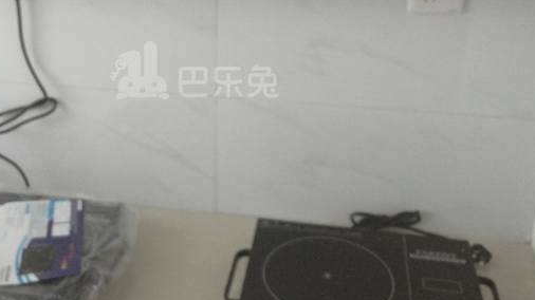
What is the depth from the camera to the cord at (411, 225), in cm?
110.9
